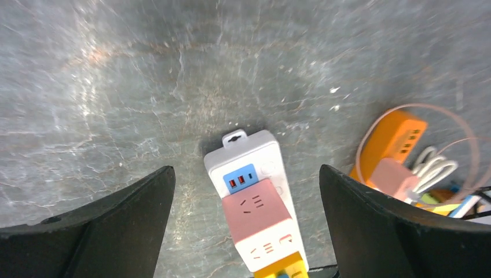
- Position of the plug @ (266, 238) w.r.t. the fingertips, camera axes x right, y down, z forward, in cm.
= 1.8, 7.5, 8.5
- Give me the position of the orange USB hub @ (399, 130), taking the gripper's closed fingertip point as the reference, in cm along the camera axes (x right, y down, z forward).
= 19.1, -3.1, 16.4
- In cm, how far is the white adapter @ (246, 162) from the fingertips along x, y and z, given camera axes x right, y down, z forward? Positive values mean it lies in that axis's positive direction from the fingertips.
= -0.1, 0.5, 10.7
